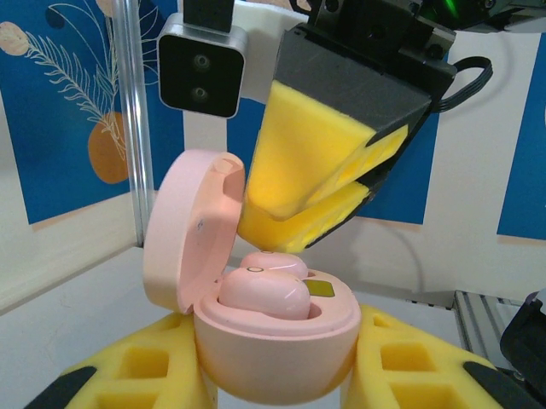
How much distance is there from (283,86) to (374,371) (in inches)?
3.08

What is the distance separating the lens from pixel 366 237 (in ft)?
2.249

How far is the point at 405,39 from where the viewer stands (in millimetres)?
131

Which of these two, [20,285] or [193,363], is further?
[20,285]

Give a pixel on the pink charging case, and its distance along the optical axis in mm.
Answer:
(275, 358), 68 mm

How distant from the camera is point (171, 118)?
0.775 m

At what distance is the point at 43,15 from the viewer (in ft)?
1.905

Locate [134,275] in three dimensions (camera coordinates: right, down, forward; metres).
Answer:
(-0.284, 0.146, 0.682)

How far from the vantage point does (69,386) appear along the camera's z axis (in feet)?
0.201

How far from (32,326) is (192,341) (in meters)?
0.594

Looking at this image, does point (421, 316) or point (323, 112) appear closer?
point (323, 112)

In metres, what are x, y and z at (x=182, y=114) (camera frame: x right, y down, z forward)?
(-0.206, -0.204, 0.762)

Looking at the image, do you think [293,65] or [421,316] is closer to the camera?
[293,65]

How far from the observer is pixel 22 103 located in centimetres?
56.4

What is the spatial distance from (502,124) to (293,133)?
23.63 inches

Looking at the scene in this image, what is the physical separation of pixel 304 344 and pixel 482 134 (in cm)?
62.7

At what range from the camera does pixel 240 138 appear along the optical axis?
2.391ft

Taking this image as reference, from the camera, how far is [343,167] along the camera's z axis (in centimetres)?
9.8
